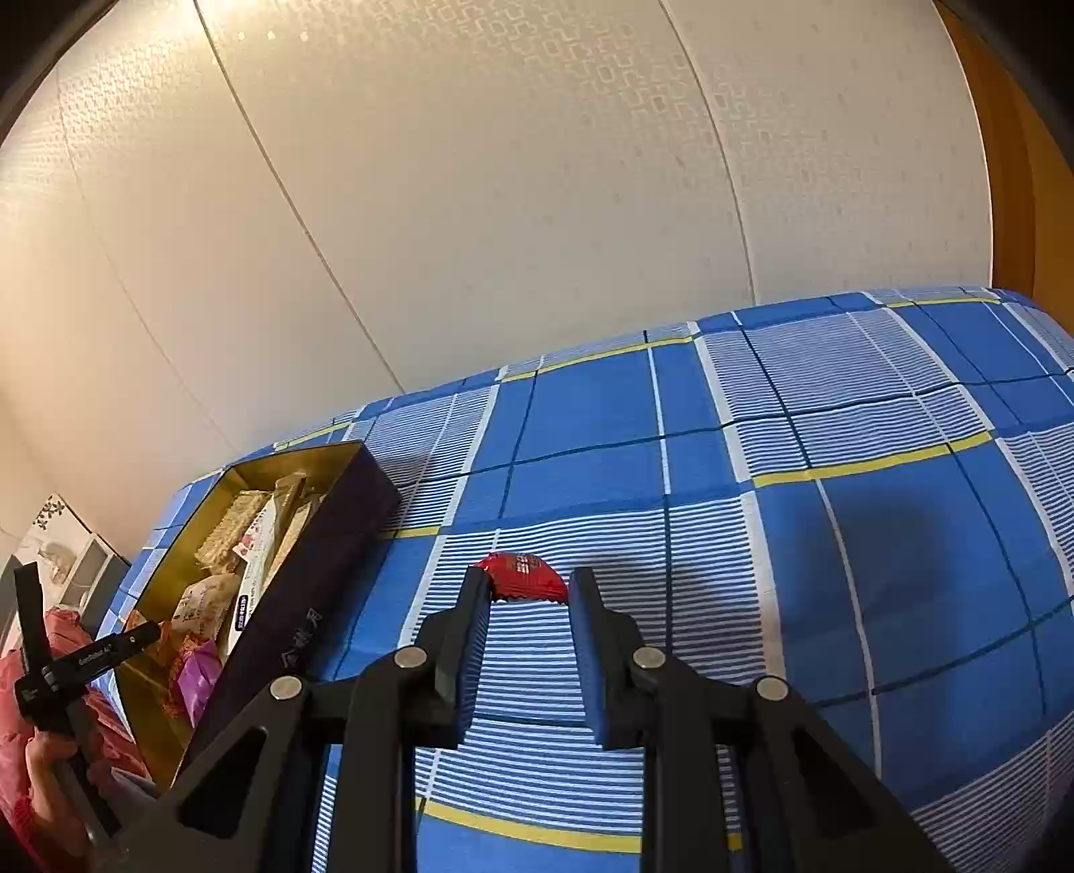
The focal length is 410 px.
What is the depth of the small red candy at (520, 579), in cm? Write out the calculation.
Real size ≈ 1.5 cm
Edges: (520, 601), (522, 554)
Size in pixels = √((522 - 520)² + (601 - 554)²) = 47 px
Distance = focal length × real size / size in pixels = 410 × 1.5 / 47 = 13.1 cm
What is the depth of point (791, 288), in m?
0.306
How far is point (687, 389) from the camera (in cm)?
25.3
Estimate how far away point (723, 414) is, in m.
0.224
